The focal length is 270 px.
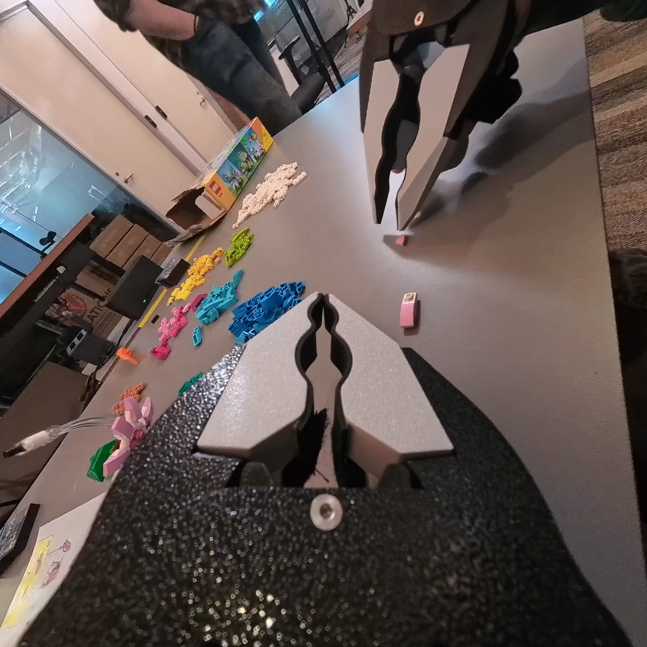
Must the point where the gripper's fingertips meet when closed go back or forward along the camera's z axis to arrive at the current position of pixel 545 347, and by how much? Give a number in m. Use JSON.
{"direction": "back", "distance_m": 0.032}

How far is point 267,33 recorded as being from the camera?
435.4cm

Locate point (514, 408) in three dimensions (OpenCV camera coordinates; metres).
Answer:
(0.081, 0.036, 0.115)

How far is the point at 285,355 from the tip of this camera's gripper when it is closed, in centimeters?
6.7

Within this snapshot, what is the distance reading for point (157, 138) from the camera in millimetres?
3720

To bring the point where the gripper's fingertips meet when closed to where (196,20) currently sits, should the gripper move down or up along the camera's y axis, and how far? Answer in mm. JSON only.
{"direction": "up", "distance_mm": 1173}

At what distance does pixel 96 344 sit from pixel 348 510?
60.5cm

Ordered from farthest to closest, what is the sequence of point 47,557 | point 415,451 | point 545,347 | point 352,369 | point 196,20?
1. point 196,20
2. point 47,557
3. point 545,347
4. point 352,369
5. point 415,451

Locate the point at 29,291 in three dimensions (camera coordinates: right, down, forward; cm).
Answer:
(-137.3, -15.0, 126.8)

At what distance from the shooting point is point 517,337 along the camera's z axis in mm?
130

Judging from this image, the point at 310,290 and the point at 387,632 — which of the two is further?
the point at 310,290

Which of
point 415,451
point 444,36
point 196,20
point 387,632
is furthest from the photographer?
point 196,20

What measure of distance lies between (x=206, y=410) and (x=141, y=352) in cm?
42.6

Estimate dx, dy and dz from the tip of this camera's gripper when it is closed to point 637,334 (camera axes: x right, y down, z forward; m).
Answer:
(0.219, 0.023, 0.038)

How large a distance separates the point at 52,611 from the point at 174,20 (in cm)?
160.1

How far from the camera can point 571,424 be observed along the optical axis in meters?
0.103

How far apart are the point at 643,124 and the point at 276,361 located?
1.493 m

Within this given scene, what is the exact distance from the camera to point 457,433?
6.8cm

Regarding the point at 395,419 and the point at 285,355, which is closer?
the point at 395,419

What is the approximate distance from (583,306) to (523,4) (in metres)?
0.158

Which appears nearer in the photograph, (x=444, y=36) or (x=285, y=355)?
(x=285, y=355)

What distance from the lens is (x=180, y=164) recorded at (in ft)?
12.933

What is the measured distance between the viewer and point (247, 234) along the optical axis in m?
0.426

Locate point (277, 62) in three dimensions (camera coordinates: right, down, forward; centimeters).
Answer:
(-56.1, -320.8, 333.6)

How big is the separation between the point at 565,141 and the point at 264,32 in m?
6.280

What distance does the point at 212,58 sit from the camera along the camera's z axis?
115.1cm

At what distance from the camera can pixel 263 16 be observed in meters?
4.280
